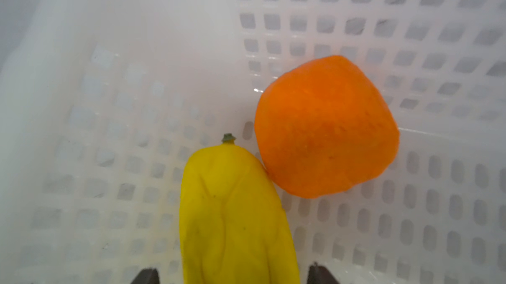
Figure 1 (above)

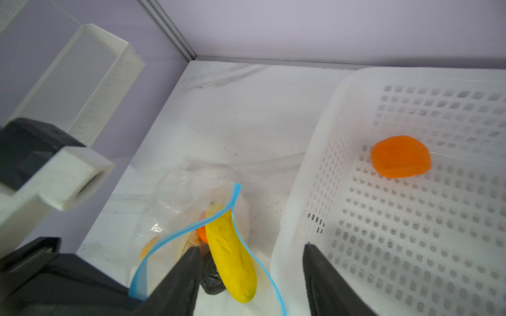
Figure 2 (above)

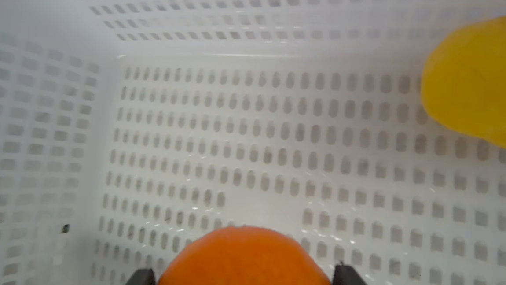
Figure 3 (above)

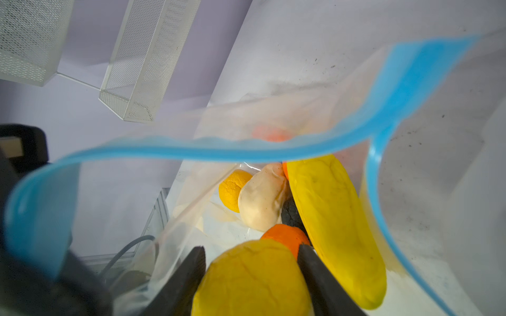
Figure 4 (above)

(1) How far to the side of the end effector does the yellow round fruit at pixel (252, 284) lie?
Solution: right: 0.002 metres
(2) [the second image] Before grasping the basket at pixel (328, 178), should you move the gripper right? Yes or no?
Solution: yes
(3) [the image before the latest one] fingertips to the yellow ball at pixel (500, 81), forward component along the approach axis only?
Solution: 0.051 metres
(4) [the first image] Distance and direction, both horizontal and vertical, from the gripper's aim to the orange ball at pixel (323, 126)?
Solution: right: 0.036 metres, then up: 0.039 metres
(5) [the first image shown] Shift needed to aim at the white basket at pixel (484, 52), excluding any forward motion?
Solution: right: 0.093 metres, then up: 0.063 metres
